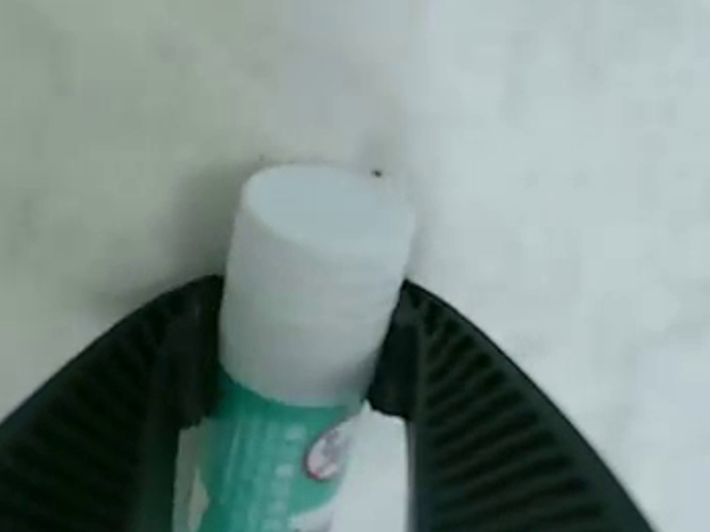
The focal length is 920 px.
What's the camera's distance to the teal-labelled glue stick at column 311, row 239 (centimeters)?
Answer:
11.4 centimeters
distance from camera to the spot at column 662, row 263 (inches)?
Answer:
5.8 inches
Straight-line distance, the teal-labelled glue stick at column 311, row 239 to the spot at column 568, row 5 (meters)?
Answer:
0.050 meters
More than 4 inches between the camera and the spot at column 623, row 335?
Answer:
yes
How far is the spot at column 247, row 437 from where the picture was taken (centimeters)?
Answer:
12.8 centimeters
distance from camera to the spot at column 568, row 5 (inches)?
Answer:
5.0 inches
